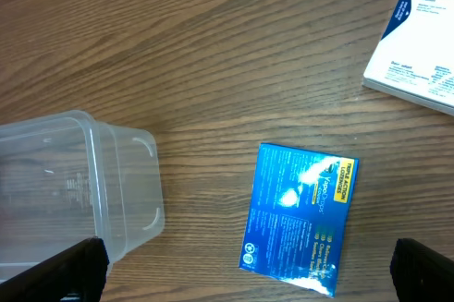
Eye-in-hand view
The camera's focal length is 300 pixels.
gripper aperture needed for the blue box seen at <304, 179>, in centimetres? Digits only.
8
